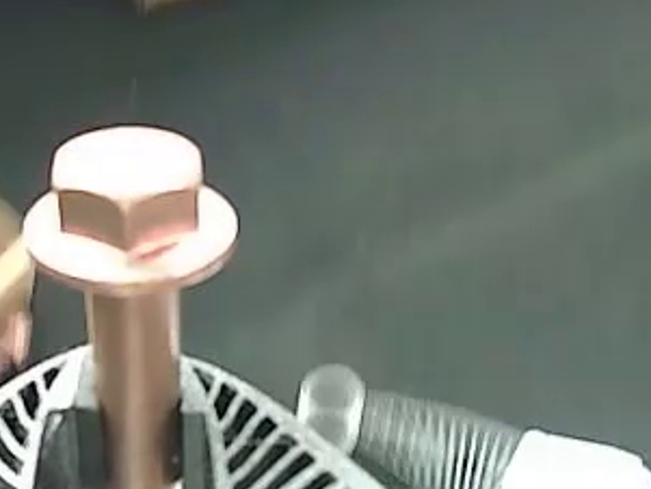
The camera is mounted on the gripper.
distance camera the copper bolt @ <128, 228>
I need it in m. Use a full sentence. The range from the camera to the copper bolt @ <128, 228> is 0.103 meters.
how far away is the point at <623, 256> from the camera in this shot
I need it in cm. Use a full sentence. The range from the camera to the point at <623, 256> is 57.9 centimeters.
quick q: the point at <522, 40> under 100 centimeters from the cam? Yes
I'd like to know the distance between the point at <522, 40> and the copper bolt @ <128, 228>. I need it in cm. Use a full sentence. The point at <522, 40> and the copper bolt @ <128, 228> are 58.6 centimeters apart.
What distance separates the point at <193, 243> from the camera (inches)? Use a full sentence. From the lens, the point at <193, 243> is about 4.2 inches away.
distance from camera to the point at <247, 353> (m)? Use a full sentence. The point at <247, 353> lies at roughly 0.453 meters from the camera.
